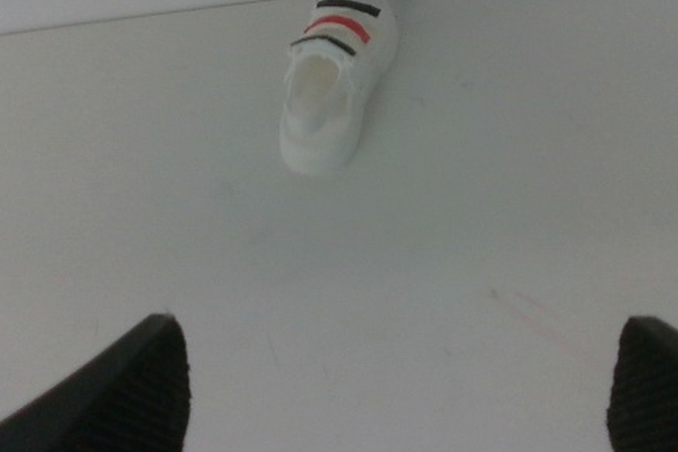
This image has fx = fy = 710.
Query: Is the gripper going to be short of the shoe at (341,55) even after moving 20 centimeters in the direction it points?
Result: Yes
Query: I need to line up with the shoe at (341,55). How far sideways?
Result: 1.8 centimeters to the left, approximately.
